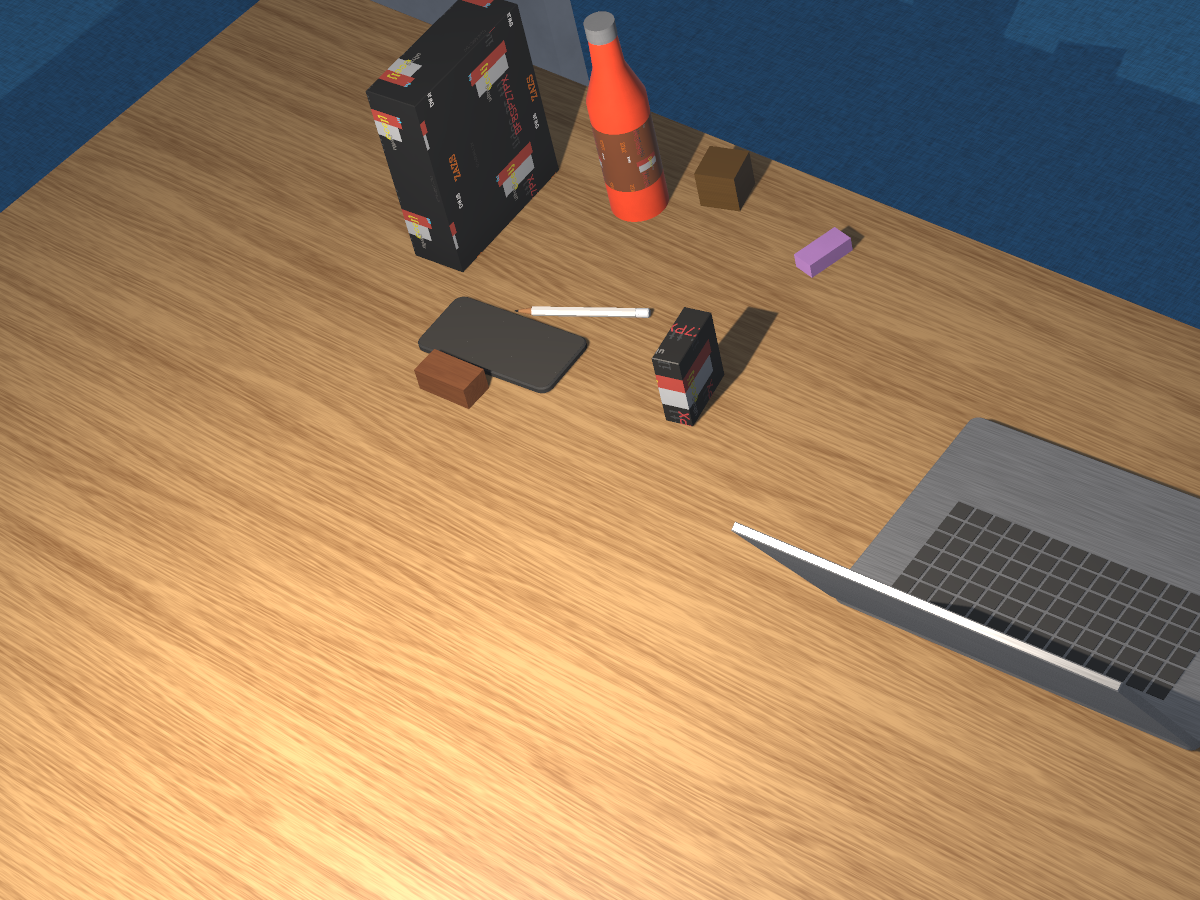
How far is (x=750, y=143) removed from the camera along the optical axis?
3908 millimetres

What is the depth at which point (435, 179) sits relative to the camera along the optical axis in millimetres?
2815

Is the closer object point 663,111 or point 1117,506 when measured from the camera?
point 1117,506

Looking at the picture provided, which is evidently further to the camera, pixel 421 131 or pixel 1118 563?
pixel 421 131

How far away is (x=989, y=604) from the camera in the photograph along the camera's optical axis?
2469mm

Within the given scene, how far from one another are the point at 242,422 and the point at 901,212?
0.675 m

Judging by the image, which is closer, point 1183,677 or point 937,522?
point 1183,677

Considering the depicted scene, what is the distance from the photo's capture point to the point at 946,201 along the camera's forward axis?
3759 millimetres

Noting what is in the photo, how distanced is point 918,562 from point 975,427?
0.545 feet

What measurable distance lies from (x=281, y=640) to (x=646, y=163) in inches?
24.32

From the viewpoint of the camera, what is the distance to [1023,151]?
3.798 meters

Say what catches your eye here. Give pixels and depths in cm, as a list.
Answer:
- bottle (623,127): 282.2 cm
- phone (504,344): 280.8 cm

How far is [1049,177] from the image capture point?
3755 mm

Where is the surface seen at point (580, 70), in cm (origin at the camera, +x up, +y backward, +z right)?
(51.7, -395.6, -2.7)

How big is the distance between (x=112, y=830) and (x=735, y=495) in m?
0.626

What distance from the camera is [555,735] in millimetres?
2472

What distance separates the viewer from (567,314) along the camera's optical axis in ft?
9.270

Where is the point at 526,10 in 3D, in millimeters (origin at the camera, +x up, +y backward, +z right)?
(587, -3881, -98)
